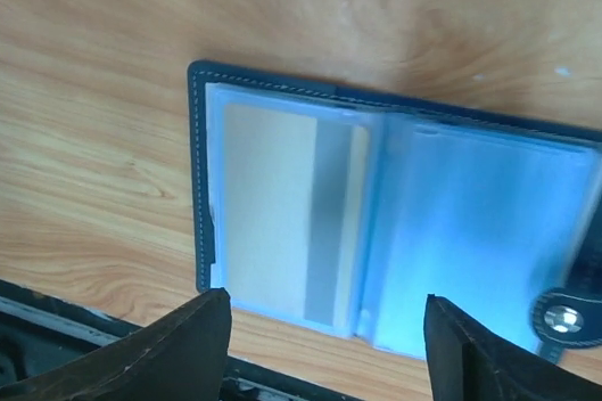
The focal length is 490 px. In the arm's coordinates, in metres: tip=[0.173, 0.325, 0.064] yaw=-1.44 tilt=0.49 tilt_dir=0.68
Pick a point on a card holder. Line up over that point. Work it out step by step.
Card holder: pixel (380, 199)
Spot straight below the gripper: (358, 245)
Gap right in the image ≈ 0.008 m
Gap up in the image ≈ 0.019 m
Image right, in the arm's axes = (cos(yaw), sin(yaw)) = (cos(-1.44), sin(-1.44)) = (0.130, -0.991)
Image up, in the arm's axes = (-sin(yaw), cos(yaw)) = (0.991, 0.130)
Move = gap right × image right + gap up × image up = 0.008 × (0.130, -0.991) + 0.019 × (0.991, 0.130) = (0.020, -0.005) m
New position = tip + move = (0.173, 0.325) + (0.020, -0.005) = (0.193, 0.320) m
Distance to move = √(0.020² + (-0.005)²) = 0.021 m
Lined up already (within 0.02 m)? 0.021 ≥ 0.02, so no
